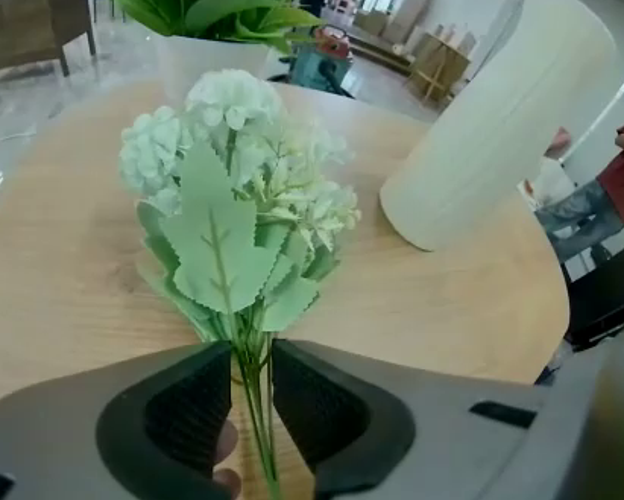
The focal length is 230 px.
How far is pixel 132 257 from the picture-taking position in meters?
0.123

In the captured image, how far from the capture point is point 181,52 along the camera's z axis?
0.113 meters

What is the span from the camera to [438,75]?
206.8 cm

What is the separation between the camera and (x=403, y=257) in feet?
0.729

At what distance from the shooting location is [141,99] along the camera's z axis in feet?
0.623

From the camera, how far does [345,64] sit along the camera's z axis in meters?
1.051

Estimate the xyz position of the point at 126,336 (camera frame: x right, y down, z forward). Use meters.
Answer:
(-0.105, 0.055, 0.104)

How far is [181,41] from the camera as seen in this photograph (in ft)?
0.346

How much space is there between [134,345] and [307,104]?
352mm

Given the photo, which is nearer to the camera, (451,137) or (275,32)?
(275,32)

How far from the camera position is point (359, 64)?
89.49 inches

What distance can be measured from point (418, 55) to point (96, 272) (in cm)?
428.2

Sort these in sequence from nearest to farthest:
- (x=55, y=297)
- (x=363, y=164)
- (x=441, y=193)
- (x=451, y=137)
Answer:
1. (x=55, y=297)
2. (x=451, y=137)
3. (x=441, y=193)
4. (x=363, y=164)

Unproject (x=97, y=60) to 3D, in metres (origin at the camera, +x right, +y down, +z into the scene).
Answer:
(-1.373, -1.300, 0.795)

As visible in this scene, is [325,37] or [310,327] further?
[325,37]

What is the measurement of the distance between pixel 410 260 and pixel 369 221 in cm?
5.5

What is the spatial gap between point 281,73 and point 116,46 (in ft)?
4.475
